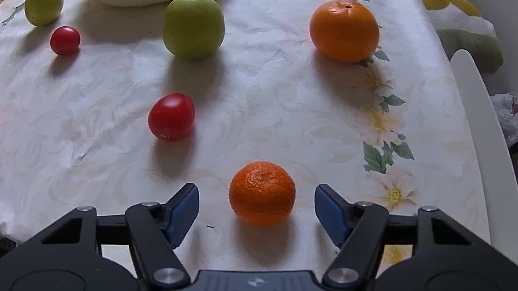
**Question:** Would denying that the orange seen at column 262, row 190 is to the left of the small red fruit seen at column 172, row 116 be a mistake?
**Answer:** no

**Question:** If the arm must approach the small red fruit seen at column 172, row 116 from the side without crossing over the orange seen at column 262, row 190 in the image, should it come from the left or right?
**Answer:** left

